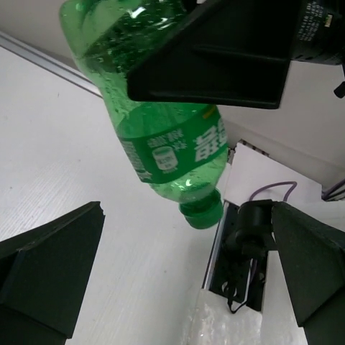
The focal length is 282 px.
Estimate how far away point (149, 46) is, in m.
0.131
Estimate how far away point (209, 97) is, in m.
0.144
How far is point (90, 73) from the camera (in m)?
0.142
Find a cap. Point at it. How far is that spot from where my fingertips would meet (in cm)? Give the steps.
Where the fingertips would meet: at (186, 207), depth ≈ 14.9 cm
Cap: at (203, 213), depth ≈ 21.0 cm
Forward = object depth - fingertip depth = 21.0 - 14.9 = 6.1 cm
Right of the fingertips ≈ 1.0 cm
Down from the fingertips ≈ 1.1 cm
Total distance = √(forward² + right² + down²) = √(6.1² + 1.0² + 1.1²) = 6.3 cm
